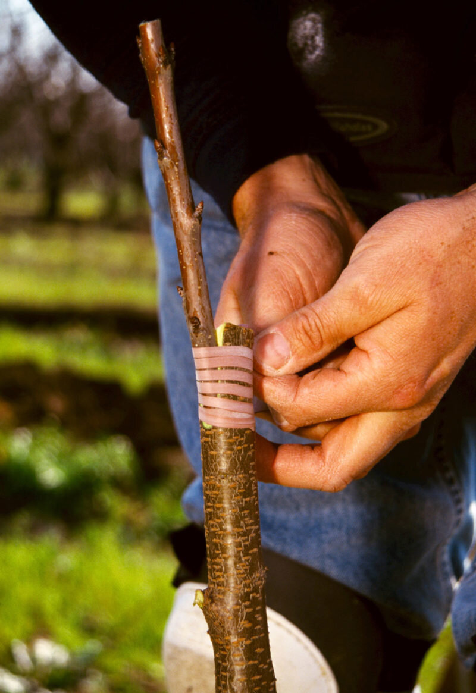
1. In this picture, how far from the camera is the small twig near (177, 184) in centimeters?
45.9
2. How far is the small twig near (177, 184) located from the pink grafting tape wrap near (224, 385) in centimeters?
9.0
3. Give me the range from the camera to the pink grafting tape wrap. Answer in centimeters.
46.8
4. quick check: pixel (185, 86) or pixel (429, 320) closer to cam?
pixel (429, 320)
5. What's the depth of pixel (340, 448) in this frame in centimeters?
51.8
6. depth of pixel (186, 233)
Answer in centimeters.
46.1
